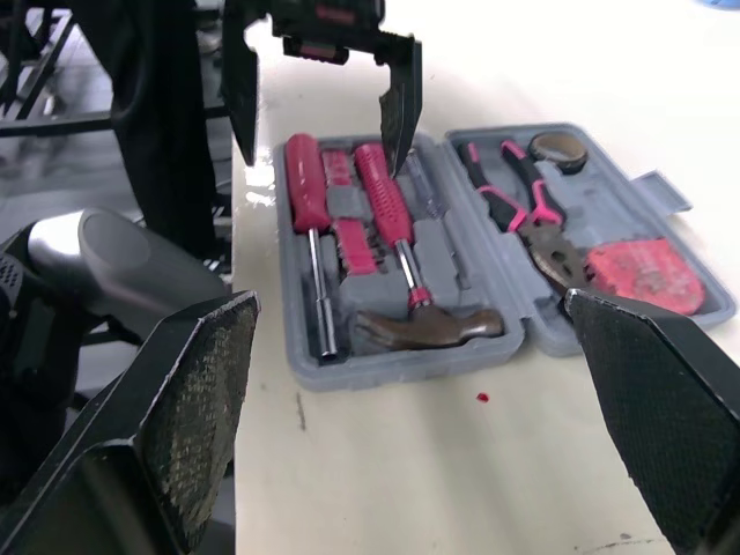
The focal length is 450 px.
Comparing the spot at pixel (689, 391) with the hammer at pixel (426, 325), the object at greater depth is the hammer at pixel (426, 325).
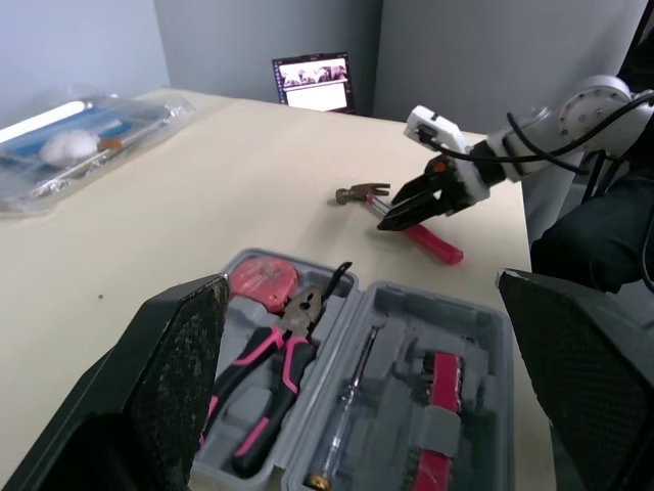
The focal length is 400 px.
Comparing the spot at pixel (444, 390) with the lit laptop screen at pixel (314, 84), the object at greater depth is the lit laptop screen at pixel (314, 84).
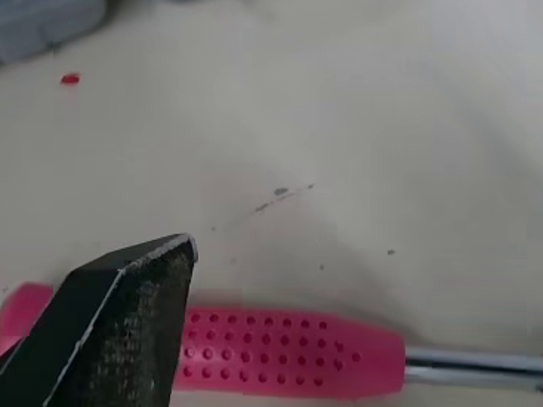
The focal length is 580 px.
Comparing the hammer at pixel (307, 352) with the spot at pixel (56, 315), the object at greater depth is the hammer at pixel (307, 352).
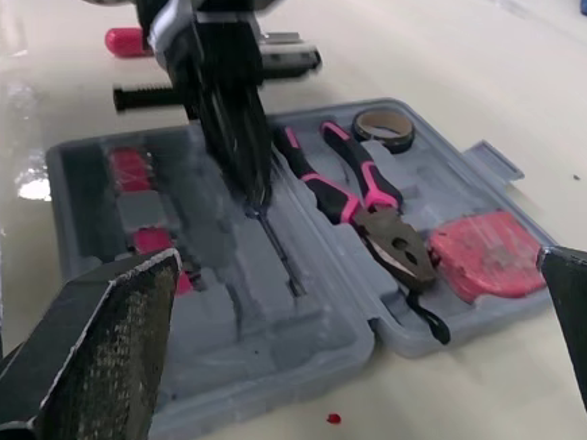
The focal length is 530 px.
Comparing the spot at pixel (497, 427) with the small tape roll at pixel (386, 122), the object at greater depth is the small tape roll at pixel (386, 122).
